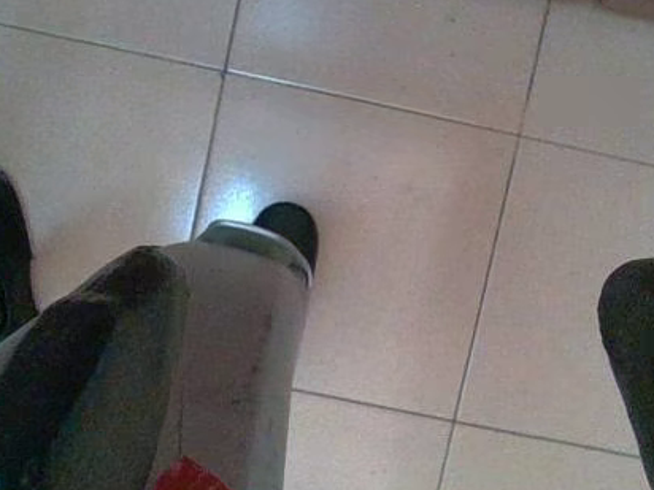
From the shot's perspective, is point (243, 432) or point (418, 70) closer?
point (243, 432)

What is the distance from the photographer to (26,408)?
0.203ft

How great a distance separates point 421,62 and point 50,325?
1.954 ft

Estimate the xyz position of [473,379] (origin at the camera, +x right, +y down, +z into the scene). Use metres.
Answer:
(0.155, 0.142, 0.669)

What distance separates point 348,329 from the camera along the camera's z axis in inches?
26.04

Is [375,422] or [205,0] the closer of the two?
[205,0]

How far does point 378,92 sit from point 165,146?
21.6 centimetres

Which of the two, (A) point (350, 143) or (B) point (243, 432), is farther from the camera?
(A) point (350, 143)

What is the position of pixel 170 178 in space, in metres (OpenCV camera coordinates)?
(-0.155, -0.066, 0.631)

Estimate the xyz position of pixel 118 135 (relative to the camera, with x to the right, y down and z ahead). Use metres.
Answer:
(-0.204, -0.107, 0.625)

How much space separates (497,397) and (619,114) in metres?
0.316

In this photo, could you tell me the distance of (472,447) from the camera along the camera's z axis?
0.679 meters

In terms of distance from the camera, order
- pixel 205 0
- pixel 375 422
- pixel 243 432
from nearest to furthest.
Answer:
pixel 243 432 → pixel 205 0 → pixel 375 422

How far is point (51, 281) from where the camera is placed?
0.645 metres

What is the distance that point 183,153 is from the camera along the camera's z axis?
0.628 m

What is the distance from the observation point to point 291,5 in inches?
24.24

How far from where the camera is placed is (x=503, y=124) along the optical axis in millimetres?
633

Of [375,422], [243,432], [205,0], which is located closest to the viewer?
[243,432]

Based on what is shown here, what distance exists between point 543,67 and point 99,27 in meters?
0.434

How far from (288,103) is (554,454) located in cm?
46.4

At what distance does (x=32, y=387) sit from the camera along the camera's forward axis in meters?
0.064

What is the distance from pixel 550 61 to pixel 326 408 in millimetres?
421

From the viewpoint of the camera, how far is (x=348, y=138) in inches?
24.96
